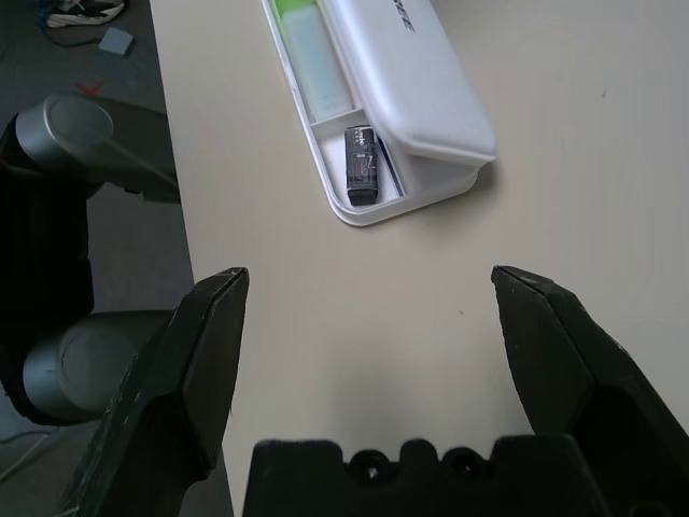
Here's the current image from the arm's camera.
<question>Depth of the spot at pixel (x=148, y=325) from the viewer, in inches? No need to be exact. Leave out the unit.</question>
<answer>15</answer>
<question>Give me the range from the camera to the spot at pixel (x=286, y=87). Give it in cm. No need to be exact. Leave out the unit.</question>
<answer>27</answer>
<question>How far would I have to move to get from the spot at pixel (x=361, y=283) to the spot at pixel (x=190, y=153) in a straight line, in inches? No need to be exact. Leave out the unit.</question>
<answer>5</answer>
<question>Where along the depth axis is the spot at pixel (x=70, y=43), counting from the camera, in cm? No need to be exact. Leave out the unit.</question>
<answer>128</answer>
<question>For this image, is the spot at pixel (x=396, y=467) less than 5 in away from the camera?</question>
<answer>Yep</answer>
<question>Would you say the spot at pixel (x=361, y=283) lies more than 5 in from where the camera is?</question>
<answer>Yep</answer>
